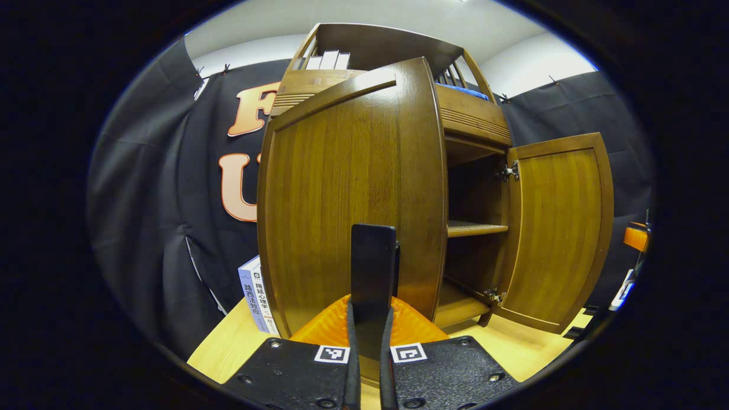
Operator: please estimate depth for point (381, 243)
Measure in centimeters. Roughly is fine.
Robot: Point (381, 243) sits about 10 centimeters away.
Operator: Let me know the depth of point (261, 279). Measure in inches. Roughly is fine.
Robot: Close to 15 inches.
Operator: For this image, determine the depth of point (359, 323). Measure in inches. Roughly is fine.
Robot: Roughly 4 inches from the viewpoint.
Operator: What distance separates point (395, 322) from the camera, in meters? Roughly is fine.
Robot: I'd estimate 0.09 meters.
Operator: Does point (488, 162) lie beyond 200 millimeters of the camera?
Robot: Yes
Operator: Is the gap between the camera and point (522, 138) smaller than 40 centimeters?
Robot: No
